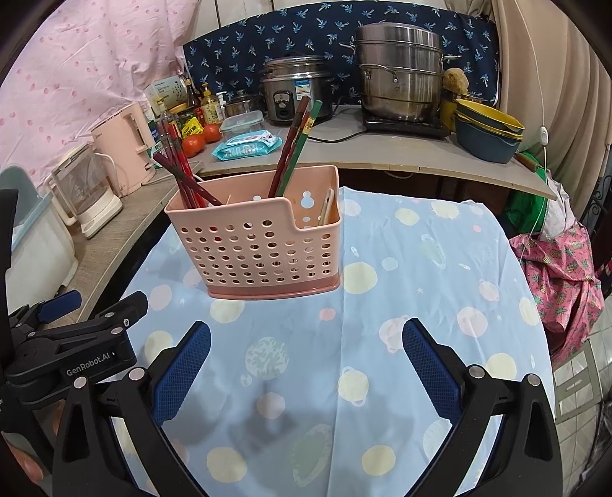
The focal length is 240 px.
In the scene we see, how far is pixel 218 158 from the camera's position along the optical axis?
0.62 m

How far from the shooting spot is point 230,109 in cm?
83.8

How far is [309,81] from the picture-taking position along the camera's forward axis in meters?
0.62

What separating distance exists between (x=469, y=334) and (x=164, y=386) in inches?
12.13

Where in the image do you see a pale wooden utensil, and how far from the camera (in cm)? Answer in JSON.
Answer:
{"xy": [324, 208], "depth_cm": 27.9}

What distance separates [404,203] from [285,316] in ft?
0.99

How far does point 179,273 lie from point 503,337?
48.5 cm

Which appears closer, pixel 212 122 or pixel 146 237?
pixel 146 237

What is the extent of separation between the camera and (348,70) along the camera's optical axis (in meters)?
0.77

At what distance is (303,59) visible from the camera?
0.57 m

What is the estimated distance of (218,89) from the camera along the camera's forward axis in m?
0.91

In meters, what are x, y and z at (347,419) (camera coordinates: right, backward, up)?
(0.040, -0.194, -0.162)

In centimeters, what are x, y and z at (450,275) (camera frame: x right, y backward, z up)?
(20.6, -29.7, -2.8)

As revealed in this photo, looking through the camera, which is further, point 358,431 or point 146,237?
point 146,237

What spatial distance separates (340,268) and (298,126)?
0.19 m

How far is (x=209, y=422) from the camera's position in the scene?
0.20m

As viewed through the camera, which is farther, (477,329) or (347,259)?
(347,259)

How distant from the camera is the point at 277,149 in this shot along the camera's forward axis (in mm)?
596
